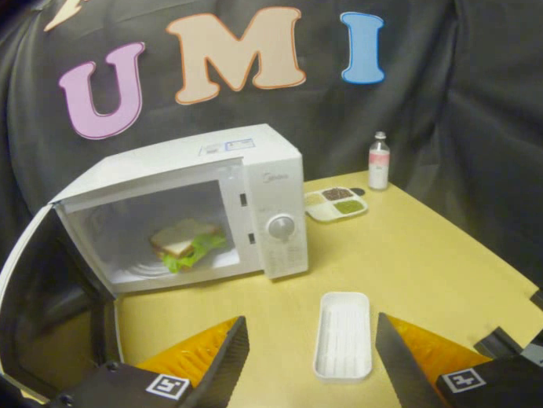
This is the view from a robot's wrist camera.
is the divided dish seen at [337, 204] nearer to camera compared to the empty white tray seen at [343, 336]
Return a boolean.
=> false
How far does the camera sit from the spot at pixel [293, 233]? Answer in a sentence.
=> The spot at pixel [293, 233] sits about 385 mm away.
How far away does the small bottle seen at [379, 160] sit from the point where this was shot? Answer in a sentence.
=> That's 655 mm.
Between the white microwave seen at [267, 163] and the spot at pixel [455, 241], which is nearer the lens? Answer in a sentence.
=> The white microwave seen at [267, 163] is closer to the camera.
depth of the spot at pixel [424, 156]
Answer in a sentence.
=> The camera is 877 mm from the spot at pixel [424, 156].
